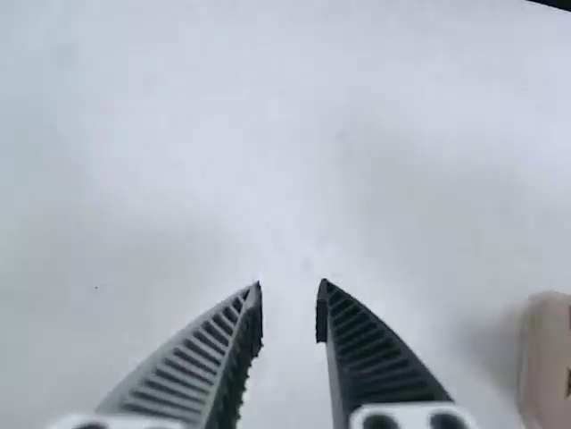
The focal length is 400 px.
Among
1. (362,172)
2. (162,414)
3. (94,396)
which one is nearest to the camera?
(162,414)

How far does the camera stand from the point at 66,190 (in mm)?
216

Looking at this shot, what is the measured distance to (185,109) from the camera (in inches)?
9.55

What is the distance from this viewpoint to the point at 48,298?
0.19 meters

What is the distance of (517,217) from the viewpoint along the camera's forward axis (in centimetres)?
23.6

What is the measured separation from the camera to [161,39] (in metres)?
0.26

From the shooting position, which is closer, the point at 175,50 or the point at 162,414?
the point at 162,414

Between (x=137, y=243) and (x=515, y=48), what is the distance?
11.22 inches

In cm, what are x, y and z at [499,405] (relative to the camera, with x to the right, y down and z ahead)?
(10.3, 9.2, 19.5)

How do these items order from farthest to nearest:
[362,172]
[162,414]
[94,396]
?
1. [362,172]
2. [94,396]
3. [162,414]

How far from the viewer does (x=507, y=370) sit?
0.663ft

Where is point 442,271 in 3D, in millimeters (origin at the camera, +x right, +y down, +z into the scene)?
(85, 30, 219)

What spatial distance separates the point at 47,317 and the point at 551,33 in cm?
37.4

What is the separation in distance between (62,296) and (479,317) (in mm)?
210

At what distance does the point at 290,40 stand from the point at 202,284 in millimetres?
172

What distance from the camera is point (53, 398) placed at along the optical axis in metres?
0.18

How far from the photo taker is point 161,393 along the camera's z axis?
0.08m

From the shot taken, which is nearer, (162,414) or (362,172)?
(162,414)

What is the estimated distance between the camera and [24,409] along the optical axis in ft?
0.57

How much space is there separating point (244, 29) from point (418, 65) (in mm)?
120

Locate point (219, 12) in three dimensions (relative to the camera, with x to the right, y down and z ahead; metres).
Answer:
(-0.045, -0.137, 0.273)

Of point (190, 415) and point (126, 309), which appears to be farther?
point (126, 309)

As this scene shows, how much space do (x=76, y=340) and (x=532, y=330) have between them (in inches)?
8.79
